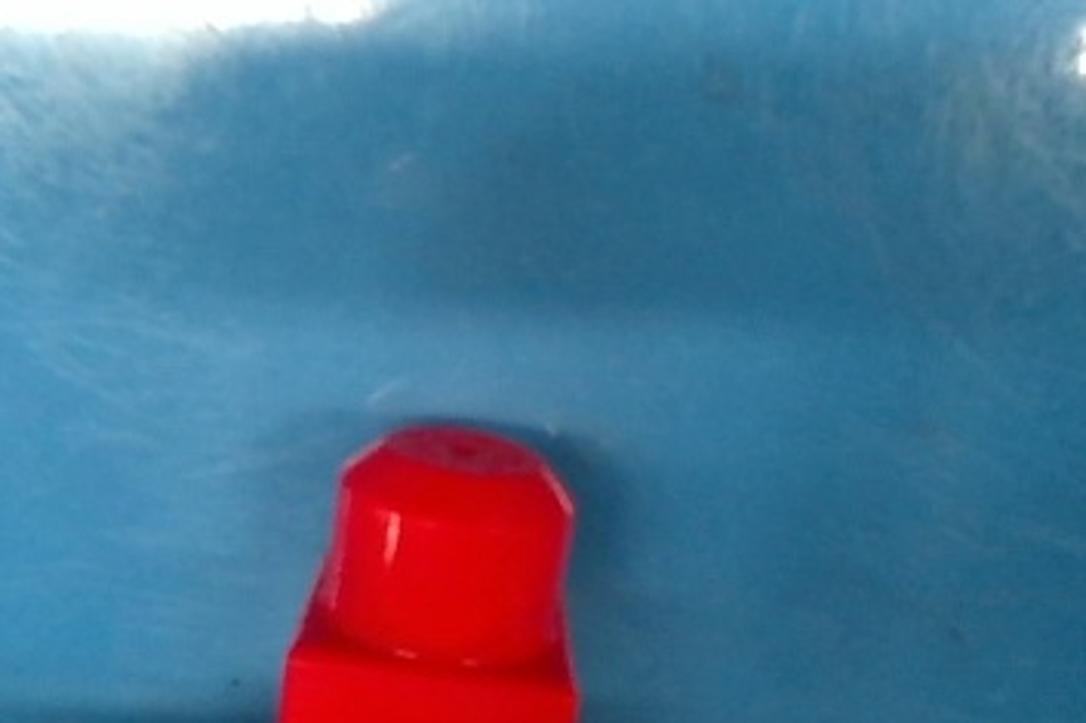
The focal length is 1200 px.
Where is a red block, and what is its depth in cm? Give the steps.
Pixel: (432, 696)
Opposite edges: (287, 680), (574, 721)
Apparent size = √((574 - 287)² + (721 - 680)²) = 290 px
True size ≈ 3.0 cm
Depth = focal length · true size / apparent size = 1200 · 3.0 / 290 = 12.4 cm
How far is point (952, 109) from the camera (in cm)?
13.5
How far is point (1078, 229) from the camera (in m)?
0.138
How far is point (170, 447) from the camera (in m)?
0.148
